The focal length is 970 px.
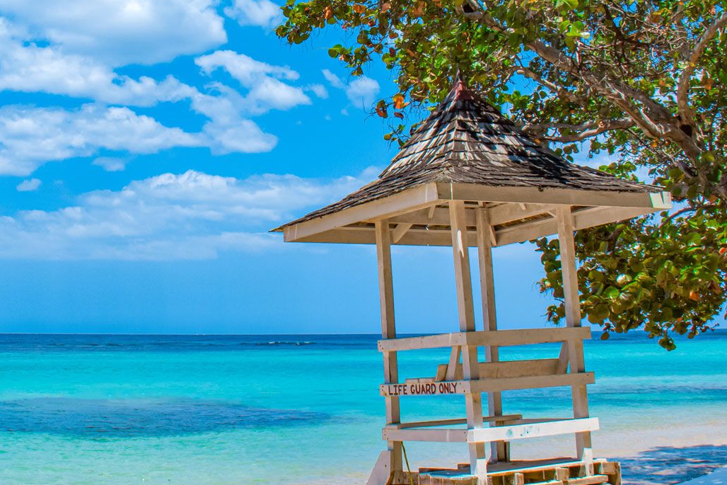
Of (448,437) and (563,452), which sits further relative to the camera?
(563,452)

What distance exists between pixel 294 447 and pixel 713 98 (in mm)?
13369

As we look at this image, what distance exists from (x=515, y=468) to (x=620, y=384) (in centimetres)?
4027

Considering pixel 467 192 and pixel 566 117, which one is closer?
pixel 467 192

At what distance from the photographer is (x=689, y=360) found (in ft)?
244

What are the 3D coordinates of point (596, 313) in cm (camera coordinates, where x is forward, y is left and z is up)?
(974, -224, -67)

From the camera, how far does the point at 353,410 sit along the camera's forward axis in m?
31.6

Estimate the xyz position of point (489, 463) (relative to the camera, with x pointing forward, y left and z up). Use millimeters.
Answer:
(7196, -886, -1562)

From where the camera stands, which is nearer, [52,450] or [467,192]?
[467,192]

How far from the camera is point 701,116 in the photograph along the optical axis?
1034 centimetres

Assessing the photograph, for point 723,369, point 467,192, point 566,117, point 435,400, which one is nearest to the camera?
point 467,192

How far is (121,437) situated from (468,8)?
17586 mm

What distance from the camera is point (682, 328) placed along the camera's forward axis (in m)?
10.2

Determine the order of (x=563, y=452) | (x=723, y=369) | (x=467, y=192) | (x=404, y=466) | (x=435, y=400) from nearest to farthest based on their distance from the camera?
(x=467, y=192) → (x=404, y=466) → (x=563, y=452) → (x=435, y=400) → (x=723, y=369)

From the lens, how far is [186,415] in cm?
2973

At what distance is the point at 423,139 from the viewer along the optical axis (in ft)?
24.8

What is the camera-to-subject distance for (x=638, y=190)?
729 centimetres

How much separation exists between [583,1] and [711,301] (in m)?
3.86

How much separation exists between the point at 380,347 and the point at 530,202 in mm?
1816

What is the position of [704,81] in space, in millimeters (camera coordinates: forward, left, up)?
(9402, -3211, 1537)

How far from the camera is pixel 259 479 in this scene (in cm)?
1652

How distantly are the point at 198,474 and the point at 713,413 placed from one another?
57.0ft

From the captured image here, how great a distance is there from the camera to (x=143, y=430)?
25.2 m
